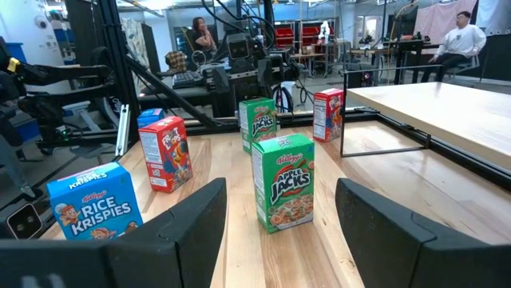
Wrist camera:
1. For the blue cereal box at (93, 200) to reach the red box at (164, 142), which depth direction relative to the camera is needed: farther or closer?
Farther
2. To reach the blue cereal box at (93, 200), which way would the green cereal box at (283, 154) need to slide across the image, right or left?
Left
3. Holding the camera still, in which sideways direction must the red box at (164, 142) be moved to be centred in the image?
Right
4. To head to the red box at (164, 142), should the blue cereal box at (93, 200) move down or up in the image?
Up
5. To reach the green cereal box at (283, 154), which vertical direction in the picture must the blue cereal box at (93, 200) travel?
Up
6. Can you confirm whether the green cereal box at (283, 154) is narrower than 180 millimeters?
Yes
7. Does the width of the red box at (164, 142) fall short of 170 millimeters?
Yes
